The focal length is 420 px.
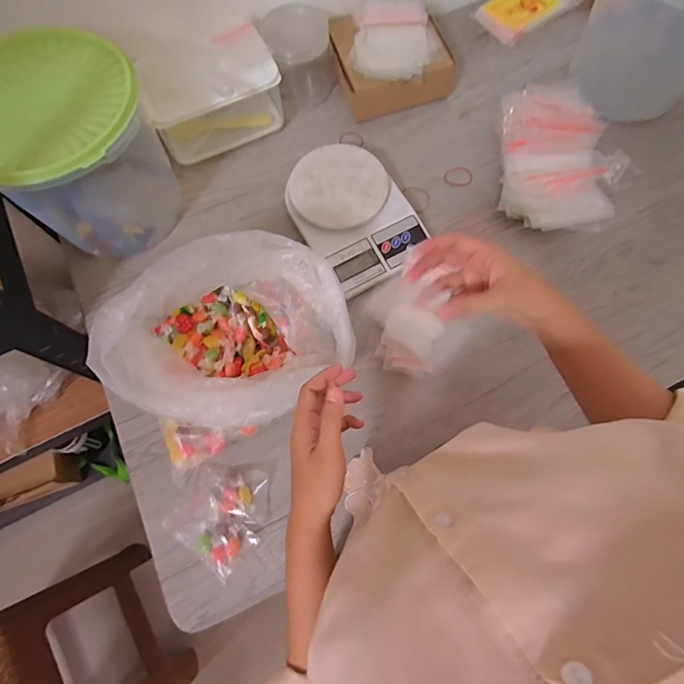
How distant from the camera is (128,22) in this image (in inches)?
21.74

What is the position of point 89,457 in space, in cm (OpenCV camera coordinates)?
(-66.7, 30.4, 112.1)

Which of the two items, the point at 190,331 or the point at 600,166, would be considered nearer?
the point at 190,331

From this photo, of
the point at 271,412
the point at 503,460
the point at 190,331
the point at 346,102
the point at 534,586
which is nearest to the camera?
the point at 534,586

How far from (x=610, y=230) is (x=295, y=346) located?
448 mm

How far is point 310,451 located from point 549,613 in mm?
193

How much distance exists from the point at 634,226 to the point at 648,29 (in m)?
0.282

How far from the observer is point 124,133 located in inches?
17.19

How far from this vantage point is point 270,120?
0.650m

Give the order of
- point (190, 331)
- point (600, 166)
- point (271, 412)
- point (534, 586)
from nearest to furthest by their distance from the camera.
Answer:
point (534, 586), point (271, 412), point (190, 331), point (600, 166)

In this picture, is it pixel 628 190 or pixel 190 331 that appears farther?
pixel 628 190

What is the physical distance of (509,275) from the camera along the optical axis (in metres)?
0.357

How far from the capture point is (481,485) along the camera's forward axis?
25.4 centimetres

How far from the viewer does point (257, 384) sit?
0.416m

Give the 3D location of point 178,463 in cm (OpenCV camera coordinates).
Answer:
(-18.4, 13.6, 47.6)

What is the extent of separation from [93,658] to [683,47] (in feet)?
6.024

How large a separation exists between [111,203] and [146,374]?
0.304m

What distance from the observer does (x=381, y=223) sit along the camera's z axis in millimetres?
575

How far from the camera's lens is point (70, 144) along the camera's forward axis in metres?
0.432

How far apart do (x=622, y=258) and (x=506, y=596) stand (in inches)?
20.63

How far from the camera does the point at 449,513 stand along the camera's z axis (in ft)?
0.823

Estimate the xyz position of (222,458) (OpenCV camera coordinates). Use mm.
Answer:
(-142, 138, 504)
